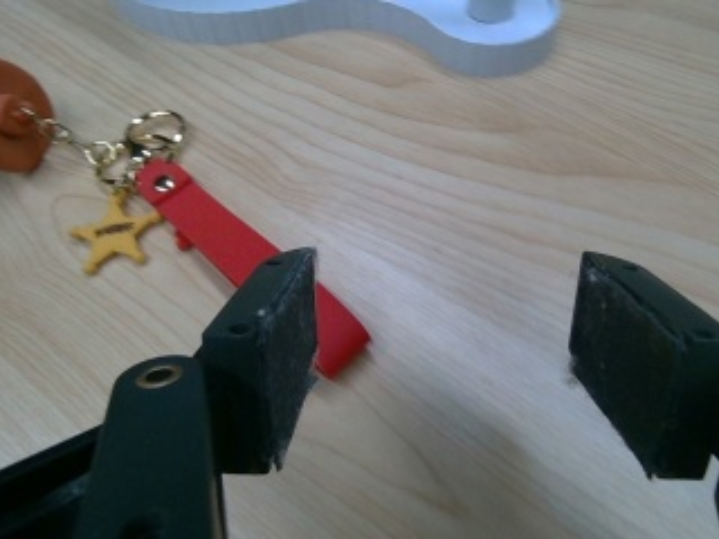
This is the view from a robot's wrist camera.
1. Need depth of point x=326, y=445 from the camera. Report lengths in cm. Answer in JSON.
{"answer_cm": 13.0}
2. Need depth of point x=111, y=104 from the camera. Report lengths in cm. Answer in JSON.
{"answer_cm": 21.6}
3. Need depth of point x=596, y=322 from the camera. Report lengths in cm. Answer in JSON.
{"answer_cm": 8.9}
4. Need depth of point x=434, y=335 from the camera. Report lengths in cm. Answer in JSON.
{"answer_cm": 14.3}
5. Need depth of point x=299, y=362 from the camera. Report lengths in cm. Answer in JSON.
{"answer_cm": 9.1}
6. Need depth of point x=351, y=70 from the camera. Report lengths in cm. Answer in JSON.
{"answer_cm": 21.2}
